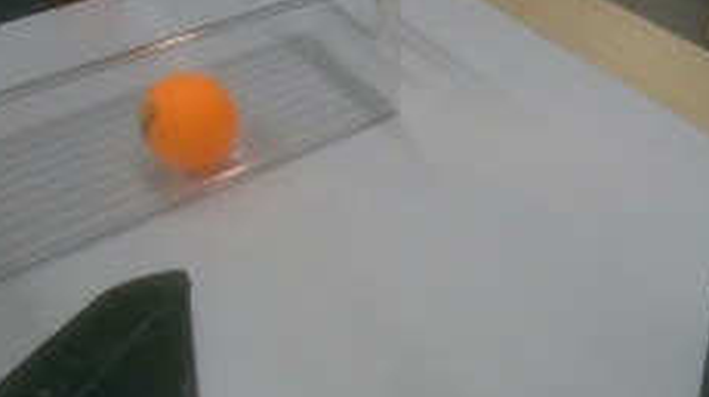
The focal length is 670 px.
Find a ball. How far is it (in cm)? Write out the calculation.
Location: (189, 121)
Edge pixels: (154, 85), (229, 159)
Apparent span = √((229 − 154)² + (159 − 85)²) = 105 px
Physical span ≈ 4.4 cm
Distance = focal length × physical span / apparent span = 670 × 4.4 / 105 = 28.1 cm
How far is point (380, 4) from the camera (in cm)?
27.7
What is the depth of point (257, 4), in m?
0.350
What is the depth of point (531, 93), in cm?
34.0
